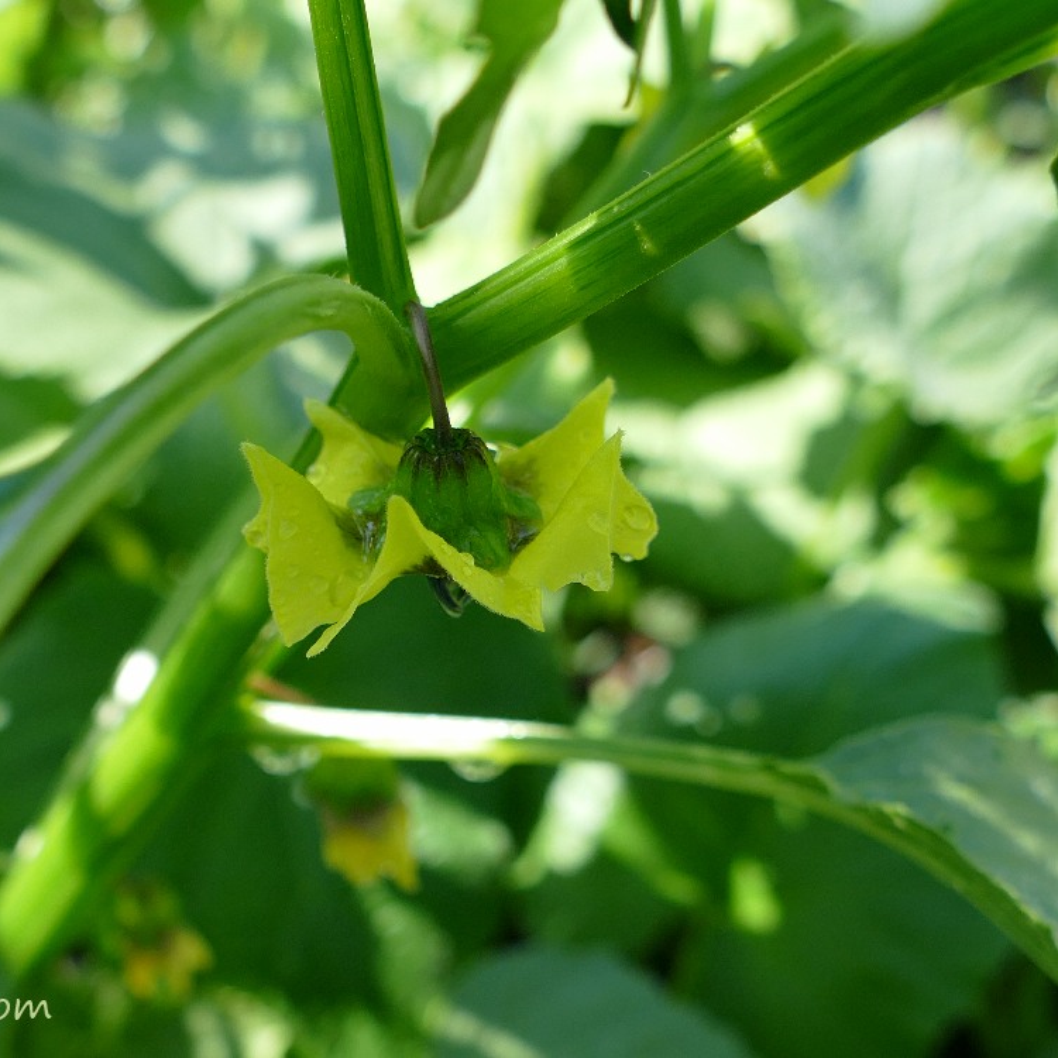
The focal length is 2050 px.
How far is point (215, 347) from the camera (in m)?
0.11
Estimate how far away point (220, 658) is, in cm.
13.3
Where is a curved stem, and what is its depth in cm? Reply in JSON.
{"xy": [146, 429], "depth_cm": 10.7}
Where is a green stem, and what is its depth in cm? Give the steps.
Location: (529, 751)
Endpoints: (247, 715), (821, 779)
Size in pixels = sqrt((821 - 247)^2 + (779 - 715)^2) = 578 px
True size: about 3.9 cm
Depth = focal length * true size / size in pixels = 2050 * 3.9 / 578 = 13.8 cm
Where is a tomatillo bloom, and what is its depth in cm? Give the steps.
Location: (445, 517)
Endpoints: (247, 536), (642, 497)
Size in pixels = sqrt((642 - 247)^2 + (536 - 497)^2) = 397 px
True size: about 2.2 cm
Depth = focal length * true size / size in pixels = 2050 * 2.2 / 397 = 11.4 cm
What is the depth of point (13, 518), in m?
0.11
